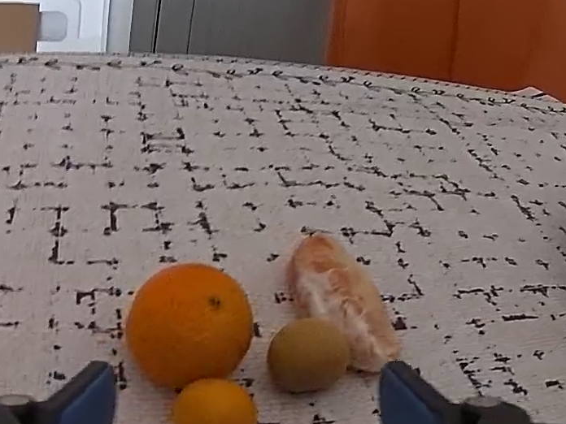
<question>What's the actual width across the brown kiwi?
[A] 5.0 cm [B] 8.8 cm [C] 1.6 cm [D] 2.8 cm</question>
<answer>[D] 2.8 cm</answer>
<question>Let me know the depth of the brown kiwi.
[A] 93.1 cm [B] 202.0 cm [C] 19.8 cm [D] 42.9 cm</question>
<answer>[C] 19.8 cm</answer>
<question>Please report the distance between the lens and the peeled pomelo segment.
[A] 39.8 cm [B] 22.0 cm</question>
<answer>[B] 22.0 cm</answer>
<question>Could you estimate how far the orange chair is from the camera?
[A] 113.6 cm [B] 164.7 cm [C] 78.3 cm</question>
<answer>[C] 78.3 cm</answer>
